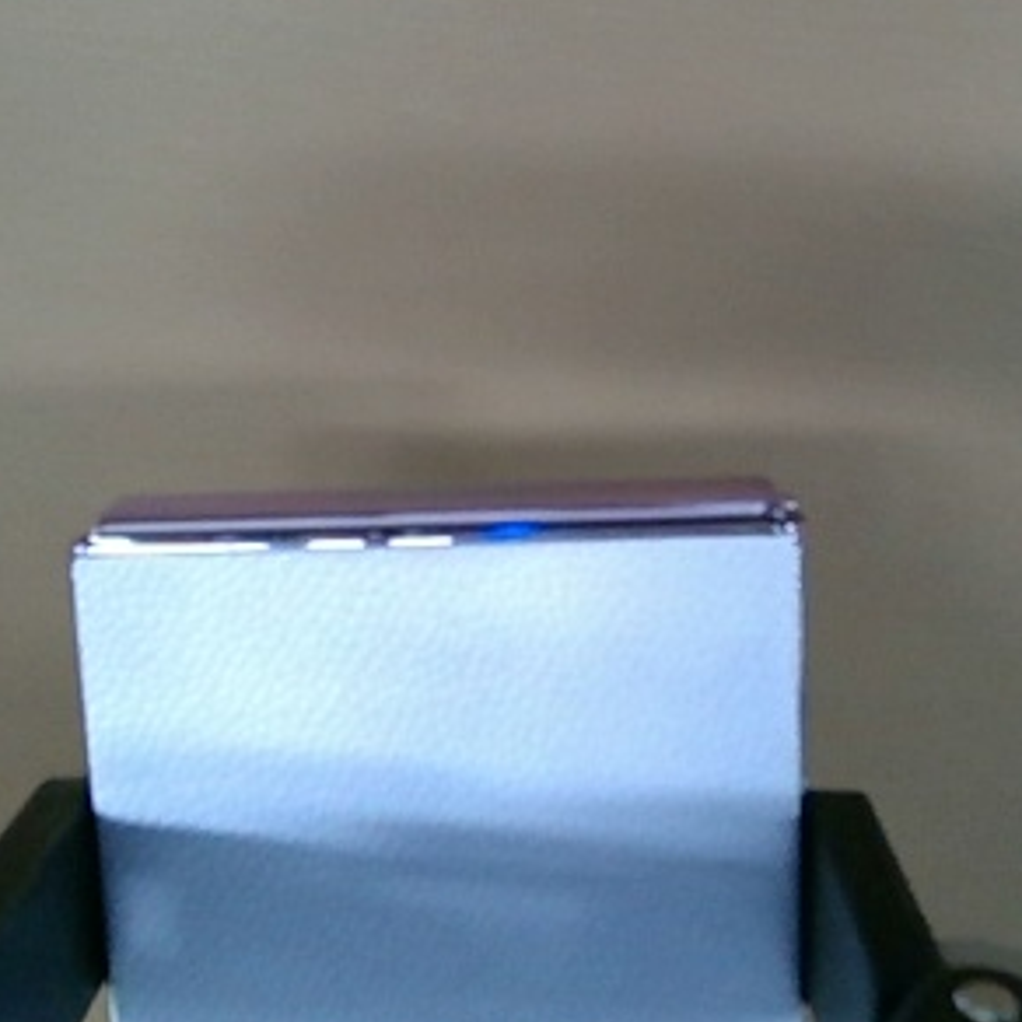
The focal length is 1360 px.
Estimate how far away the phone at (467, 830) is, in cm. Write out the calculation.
Real size ~ 7.3 cm
Edges: (101, 833), (797, 828)
Size in the image = sqrt((797 - 101)**2 + (833 - 828)**2) = 696 px
Depth = focal length * real size / size in the image = 1360 * 7.3 / 696 = 14.3 cm
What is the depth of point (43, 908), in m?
0.132
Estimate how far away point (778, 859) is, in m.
0.141
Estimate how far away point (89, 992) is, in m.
0.144
